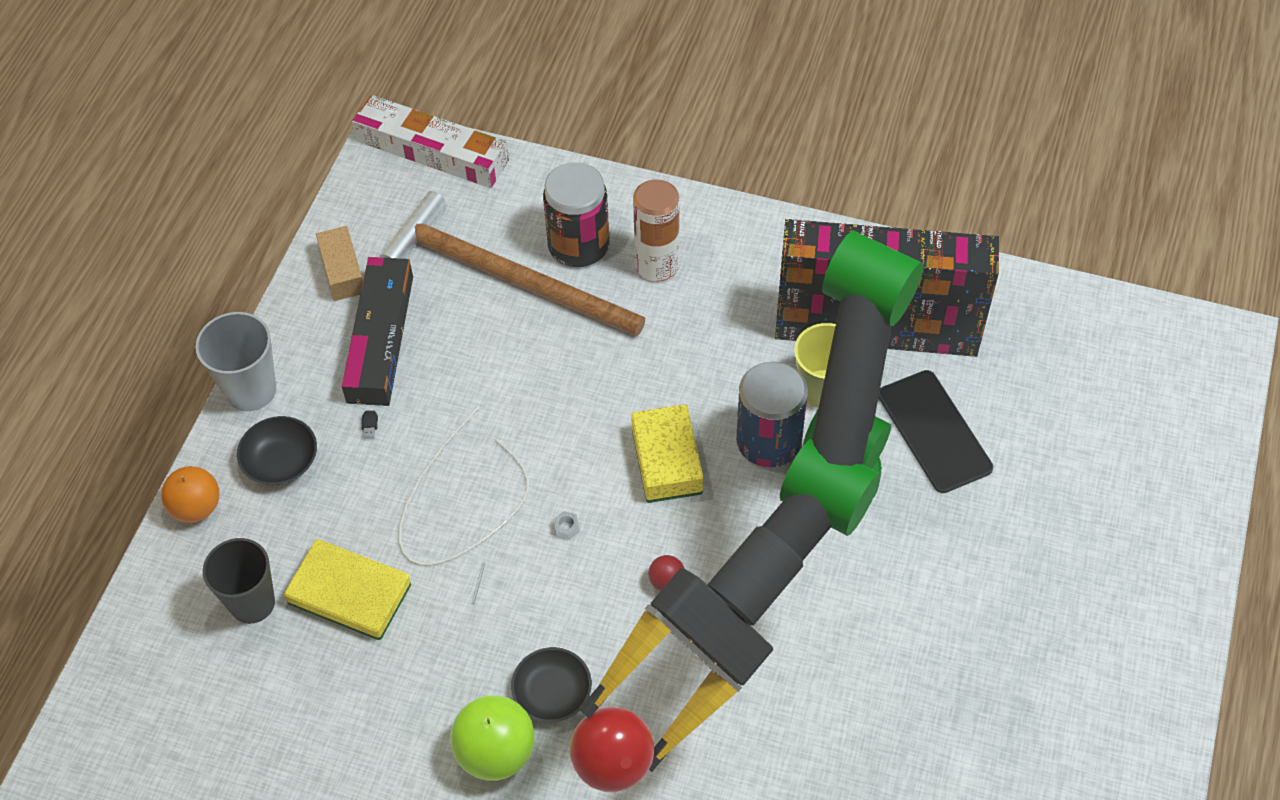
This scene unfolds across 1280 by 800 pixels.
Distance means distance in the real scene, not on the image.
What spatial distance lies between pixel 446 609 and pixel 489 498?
141 millimetres

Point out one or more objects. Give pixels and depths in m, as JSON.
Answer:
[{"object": "can", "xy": [656, 230], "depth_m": 1.996}, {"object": "box", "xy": [340, 262], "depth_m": 2.066}]

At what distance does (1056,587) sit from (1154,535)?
5.10 inches

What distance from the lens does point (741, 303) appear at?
206.5cm

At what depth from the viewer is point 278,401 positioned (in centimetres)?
200.2

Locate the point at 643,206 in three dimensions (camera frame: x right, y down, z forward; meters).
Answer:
(0.004, -0.220, 1.976)

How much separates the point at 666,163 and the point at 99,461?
1.12 meters

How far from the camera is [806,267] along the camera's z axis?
191.2 centimetres

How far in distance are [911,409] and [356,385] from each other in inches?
24.77

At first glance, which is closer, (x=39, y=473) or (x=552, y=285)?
(x=552, y=285)

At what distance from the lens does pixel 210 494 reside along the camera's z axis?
1.89 meters

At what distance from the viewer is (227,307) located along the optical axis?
9.879 ft

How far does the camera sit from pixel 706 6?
11.090 feet

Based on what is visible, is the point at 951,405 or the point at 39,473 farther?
the point at 39,473

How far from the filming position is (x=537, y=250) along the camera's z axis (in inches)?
83.19

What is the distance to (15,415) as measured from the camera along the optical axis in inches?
114.14

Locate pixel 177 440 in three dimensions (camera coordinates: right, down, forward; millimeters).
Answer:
(-763, 67, 2867)

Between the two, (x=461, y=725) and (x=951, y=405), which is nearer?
(x=461, y=725)
